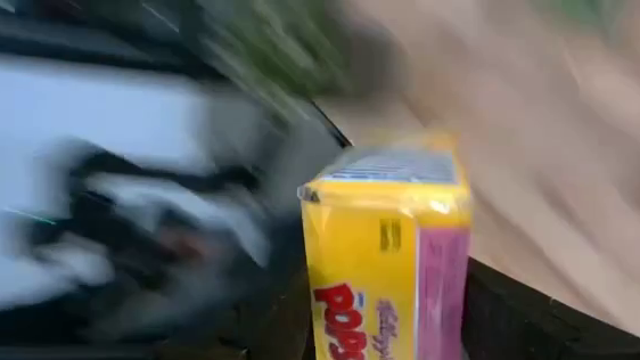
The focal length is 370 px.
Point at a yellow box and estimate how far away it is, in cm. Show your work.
Position in the image: (386, 210)
Opposite edges: (310, 286), (465, 272)
Size in the image = √((465 - 310)² + (286 - 272)²) = 156 px
Real size ≈ 3.8 cm
Distance from the camera = focal length · real size / size in the image = 370 · 3.8 / 156 = 9.0 cm
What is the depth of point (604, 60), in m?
0.33
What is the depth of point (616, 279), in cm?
33.7
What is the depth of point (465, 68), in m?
0.43
